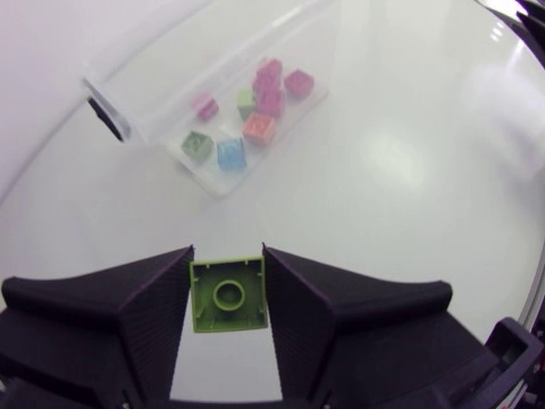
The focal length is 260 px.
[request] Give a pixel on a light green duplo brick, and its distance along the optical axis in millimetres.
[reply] <227, 297>, 103mm
